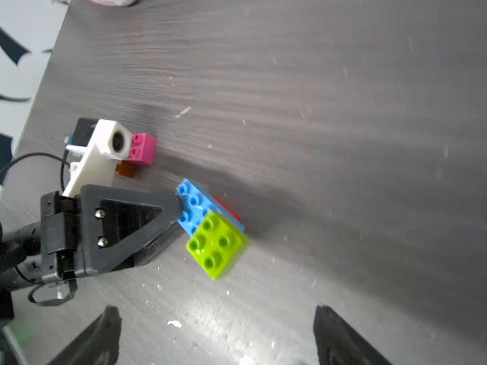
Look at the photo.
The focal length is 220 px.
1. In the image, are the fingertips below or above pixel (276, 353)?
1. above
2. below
1. above
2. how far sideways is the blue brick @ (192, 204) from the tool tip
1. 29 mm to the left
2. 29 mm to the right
1. 29 mm to the left
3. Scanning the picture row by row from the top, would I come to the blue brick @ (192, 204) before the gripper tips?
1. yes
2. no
1. yes
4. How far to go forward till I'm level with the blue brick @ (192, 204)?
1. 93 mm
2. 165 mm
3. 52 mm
1. 93 mm
